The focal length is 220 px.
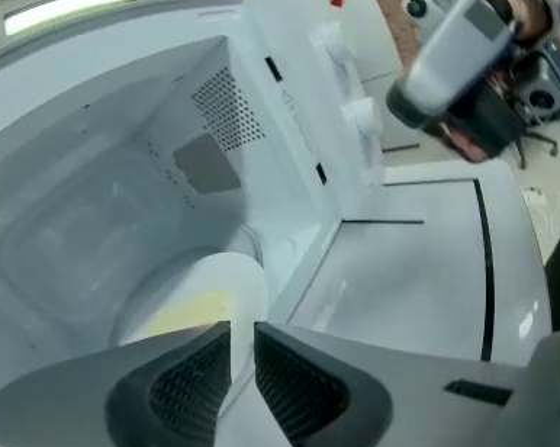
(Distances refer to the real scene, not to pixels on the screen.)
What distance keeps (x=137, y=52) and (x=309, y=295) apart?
8.89 inches

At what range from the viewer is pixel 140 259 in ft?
0.968

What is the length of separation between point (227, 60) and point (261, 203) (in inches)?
5.57

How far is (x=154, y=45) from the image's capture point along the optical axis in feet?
0.268

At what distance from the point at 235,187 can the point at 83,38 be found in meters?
0.194

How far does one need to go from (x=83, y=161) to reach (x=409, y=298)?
38.0cm

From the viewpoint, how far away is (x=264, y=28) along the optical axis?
0.448 ft

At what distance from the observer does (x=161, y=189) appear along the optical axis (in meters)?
0.317

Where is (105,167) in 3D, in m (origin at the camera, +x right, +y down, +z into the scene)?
(-0.247, -0.081, 0.247)

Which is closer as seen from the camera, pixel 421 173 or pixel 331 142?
pixel 331 142

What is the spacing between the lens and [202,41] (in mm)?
106

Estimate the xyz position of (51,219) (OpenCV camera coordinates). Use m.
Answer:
(-0.297, -0.003, 0.195)

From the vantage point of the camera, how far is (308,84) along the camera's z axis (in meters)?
0.165

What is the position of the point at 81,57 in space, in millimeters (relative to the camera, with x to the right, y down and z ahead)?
(-83, -74, 57)

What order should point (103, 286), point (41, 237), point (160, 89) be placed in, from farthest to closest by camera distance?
point (103, 286) → point (41, 237) → point (160, 89)

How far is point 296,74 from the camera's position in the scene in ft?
0.525

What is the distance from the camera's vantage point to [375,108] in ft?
0.632

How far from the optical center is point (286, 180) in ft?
0.643

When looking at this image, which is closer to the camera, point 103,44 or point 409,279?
point 103,44

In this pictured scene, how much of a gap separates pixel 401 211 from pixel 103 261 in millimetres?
401

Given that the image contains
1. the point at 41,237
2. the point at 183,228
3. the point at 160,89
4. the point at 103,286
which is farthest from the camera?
the point at 183,228

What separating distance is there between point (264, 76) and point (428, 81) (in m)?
0.116
